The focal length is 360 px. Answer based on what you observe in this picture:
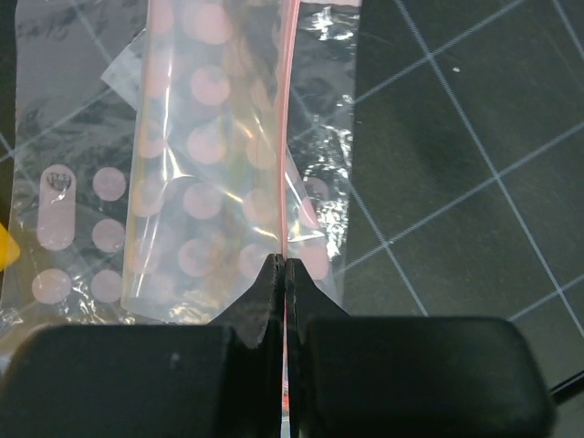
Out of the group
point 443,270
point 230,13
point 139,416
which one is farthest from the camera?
point 443,270

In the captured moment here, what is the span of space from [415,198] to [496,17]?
0.151m

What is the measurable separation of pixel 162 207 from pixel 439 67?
235mm

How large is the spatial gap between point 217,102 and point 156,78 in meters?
0.046

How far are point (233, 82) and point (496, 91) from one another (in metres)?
0.203

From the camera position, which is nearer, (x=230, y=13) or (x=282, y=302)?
(x=282, y=302)

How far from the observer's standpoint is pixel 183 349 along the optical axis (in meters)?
0.032

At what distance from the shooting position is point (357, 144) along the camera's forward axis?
0.278m

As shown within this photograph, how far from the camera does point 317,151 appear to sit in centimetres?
27.8

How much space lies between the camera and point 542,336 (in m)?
0.293

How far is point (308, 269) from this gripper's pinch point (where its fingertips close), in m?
0.124

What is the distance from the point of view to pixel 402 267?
0.287 metres

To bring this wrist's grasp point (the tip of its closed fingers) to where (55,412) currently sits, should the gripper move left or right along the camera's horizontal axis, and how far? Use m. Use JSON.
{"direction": "left", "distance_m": 0.016}

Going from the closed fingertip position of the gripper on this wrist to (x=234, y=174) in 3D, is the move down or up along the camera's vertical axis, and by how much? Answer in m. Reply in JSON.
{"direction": "up", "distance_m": 0.052}

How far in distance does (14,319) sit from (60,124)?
6.01 inches

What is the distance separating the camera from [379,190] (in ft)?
0.924

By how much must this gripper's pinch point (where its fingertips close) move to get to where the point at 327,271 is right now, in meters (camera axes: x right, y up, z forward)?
(0.030, -0.021, 0.130)

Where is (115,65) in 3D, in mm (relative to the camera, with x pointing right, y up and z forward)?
(-136, 119, 271)

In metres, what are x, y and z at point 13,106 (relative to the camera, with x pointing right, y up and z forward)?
(-0.215, 0.088, 0.273)

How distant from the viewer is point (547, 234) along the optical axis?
28.6cm

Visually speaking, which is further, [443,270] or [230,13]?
[443,270]

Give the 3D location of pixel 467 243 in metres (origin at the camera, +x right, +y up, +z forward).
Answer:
(0.140, -0.018, 0.286)

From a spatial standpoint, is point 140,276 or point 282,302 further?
point 140,276

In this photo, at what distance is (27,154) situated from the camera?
0.275 meters

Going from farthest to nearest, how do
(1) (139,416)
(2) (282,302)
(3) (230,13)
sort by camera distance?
1. (3) (230,13)
2. (2) (282,302)
3. (1) (139,416)

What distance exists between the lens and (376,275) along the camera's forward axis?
287 millimetres

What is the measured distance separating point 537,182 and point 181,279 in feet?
0.948
